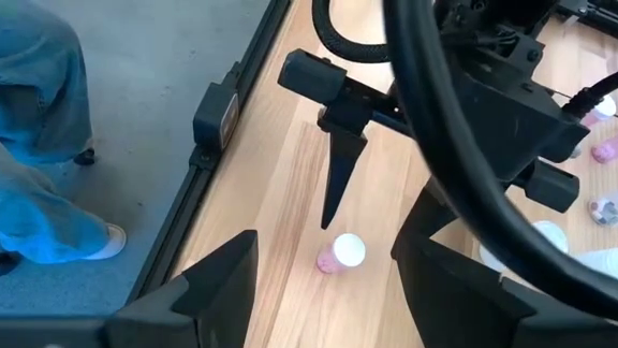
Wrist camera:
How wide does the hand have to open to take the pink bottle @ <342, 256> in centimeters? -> 2.4
